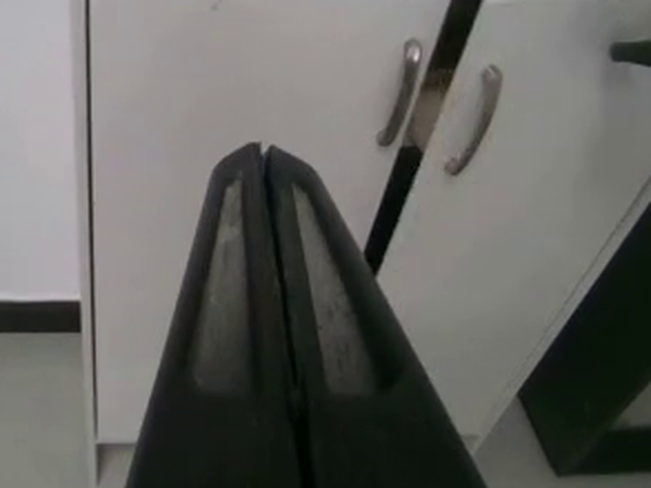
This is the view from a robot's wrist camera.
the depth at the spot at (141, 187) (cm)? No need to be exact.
The camera is 51 centimeters from the spot at (141, 187).
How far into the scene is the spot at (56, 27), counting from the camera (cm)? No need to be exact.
Looks like 67 centimeters.
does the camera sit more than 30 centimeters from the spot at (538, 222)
Yep.
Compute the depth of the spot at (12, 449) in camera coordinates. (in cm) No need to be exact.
I'd estimate 88 centimeters.
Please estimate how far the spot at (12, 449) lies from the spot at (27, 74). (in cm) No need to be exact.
Just about 48 centimeters.
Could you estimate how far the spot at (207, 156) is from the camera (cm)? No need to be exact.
About 50 centimeters from the camera.
